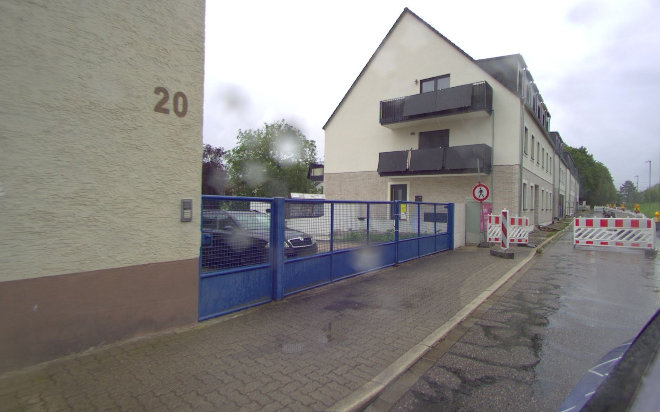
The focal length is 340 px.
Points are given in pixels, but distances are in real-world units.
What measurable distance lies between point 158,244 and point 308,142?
1269 inches

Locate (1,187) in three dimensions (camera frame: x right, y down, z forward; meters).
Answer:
(-2.57, -0.11, 2.70)

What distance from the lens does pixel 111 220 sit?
330cm

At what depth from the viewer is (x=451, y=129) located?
18.4 metres

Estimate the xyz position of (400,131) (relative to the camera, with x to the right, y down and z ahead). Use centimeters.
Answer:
(446, -403, 2028)

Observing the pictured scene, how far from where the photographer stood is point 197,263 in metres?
9.34

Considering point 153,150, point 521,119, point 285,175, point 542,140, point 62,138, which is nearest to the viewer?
point 62,138

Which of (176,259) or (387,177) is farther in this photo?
(387,177)

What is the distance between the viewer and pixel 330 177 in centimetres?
2358

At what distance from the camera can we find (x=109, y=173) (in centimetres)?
328

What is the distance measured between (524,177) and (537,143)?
565cm

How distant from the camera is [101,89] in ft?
10.6

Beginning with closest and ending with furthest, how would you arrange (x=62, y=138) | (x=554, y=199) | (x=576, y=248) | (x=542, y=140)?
(x=62, y=138) < (x=576, y=248) < (x=542, y=140) < (x=554, y=199)

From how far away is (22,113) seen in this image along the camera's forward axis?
2.79 meters

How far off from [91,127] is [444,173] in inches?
670

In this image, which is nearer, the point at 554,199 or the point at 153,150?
the point at 153,150

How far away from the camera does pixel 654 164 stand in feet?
174

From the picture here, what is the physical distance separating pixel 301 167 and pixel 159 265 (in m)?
35.8

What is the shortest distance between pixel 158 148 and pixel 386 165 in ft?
53.4

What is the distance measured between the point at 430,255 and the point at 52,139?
29.6 feet

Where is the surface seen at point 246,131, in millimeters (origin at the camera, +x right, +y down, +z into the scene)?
(-10963, -9423, 47199)

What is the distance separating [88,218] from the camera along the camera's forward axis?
10.4 feet

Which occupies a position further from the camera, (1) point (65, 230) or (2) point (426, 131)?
(2) point (426, 131)
